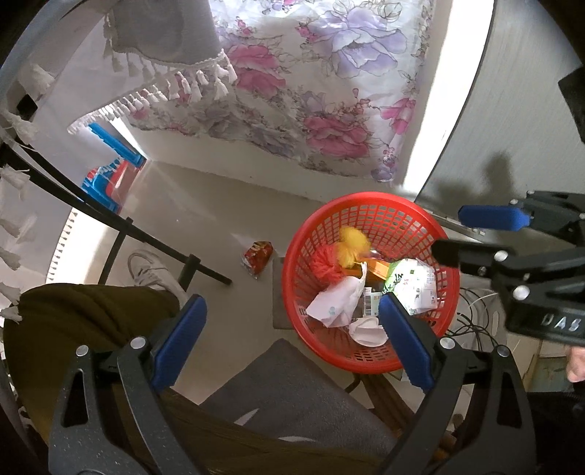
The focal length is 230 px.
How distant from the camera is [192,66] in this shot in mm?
160

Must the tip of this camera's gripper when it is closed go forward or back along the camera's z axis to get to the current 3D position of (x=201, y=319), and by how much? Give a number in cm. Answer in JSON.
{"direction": "back", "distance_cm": 3.2}

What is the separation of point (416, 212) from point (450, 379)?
0.232m

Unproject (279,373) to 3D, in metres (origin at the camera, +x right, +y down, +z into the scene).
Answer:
(-0.018, 0.190, 0.271)

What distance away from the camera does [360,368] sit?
0.226 m

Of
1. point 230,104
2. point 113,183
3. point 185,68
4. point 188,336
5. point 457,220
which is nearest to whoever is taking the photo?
point 188,336

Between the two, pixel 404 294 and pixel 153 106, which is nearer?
pixel 404 294

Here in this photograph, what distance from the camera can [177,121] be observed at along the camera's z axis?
0.446 meters

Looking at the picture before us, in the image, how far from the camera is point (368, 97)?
23.1cm

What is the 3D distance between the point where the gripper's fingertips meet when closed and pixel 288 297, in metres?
0.159

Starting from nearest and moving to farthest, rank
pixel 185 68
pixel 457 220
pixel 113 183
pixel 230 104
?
pixel 185 68 < pixel 230 104 < pixel 457 220 < pixel 113 183

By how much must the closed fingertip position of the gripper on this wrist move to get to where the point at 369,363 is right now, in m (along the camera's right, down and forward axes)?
(0.092, 0.117, 0.097)

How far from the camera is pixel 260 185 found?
82.7 centimetres

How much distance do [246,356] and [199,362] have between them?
0.175 metres

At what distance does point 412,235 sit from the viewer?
10.84 inches

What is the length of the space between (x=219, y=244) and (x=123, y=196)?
70.8cm

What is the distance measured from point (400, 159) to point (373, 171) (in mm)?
86

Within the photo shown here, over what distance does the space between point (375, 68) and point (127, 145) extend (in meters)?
1.222

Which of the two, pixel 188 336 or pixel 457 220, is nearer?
pixel 188 336

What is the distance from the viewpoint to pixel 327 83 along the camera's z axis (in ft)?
0.780

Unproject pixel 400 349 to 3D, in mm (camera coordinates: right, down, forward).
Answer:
(45, 47, 78)

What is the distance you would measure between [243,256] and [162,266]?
0.868 ft

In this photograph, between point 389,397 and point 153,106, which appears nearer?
point 389,397

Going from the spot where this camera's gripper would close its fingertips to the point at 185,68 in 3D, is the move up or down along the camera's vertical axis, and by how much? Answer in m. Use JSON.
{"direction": "up", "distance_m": 0.205}

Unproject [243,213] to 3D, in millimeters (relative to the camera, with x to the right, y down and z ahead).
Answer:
(-184, -85, 833)

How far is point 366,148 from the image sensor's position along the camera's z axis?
30.9cm

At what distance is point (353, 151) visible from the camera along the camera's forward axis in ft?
1.055
